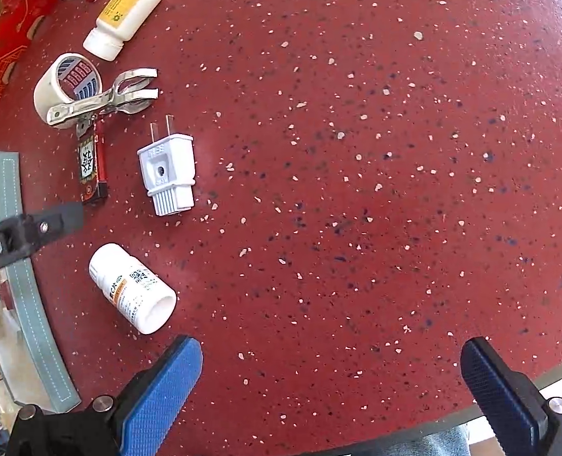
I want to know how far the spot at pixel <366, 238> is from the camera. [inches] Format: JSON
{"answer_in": 5.7}
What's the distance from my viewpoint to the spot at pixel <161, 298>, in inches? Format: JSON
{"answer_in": 6.7}
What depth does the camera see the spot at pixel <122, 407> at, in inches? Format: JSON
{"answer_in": 2.6}
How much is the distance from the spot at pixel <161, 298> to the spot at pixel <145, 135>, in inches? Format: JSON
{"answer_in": 4.1}
